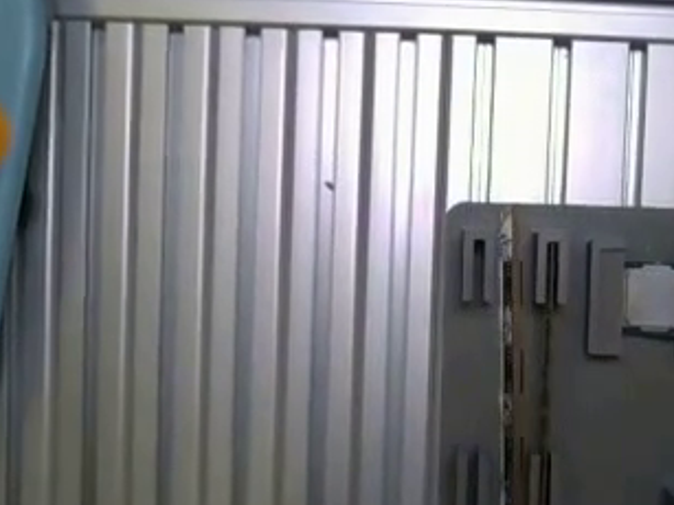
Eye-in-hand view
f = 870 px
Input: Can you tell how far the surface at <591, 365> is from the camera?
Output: 42.7 cm
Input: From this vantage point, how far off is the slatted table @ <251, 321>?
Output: 45.7 cm
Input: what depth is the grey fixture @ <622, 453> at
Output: 42.5 cm
